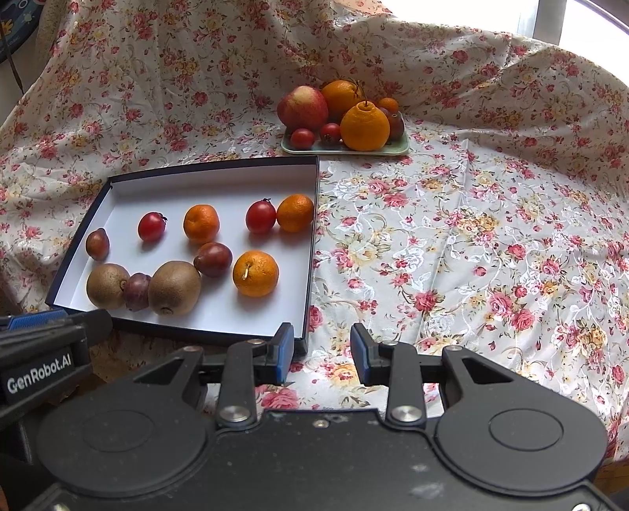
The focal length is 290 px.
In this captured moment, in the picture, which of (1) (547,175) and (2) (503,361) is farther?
(1) (547,175)

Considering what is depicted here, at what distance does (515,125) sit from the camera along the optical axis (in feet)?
1.211

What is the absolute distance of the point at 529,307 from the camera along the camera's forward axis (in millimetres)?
238

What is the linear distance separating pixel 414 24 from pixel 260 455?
540 millimetres

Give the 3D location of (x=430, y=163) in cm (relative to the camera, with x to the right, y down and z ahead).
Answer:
(14.7, -12.8, 36.9)

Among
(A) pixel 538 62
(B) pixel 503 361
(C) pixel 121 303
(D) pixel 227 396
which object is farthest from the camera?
(A) pixel 538 62

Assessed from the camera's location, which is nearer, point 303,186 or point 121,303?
point 121,303

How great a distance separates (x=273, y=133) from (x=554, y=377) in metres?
0.496

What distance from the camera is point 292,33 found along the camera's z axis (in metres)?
0.379

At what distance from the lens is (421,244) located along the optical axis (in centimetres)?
29.0

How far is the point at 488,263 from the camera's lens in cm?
27.1

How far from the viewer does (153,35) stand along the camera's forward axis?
0.315m

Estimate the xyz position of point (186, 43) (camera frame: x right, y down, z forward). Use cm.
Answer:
(-22.1, -34.8, 34.4)

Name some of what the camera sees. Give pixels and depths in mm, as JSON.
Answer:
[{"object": "floral cloth", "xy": [452, 244], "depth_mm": 288}]

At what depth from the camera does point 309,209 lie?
284 mm

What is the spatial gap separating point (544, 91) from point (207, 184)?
0.533 m

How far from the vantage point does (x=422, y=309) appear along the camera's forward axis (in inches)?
9.78

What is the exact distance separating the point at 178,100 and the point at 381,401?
0.502 m
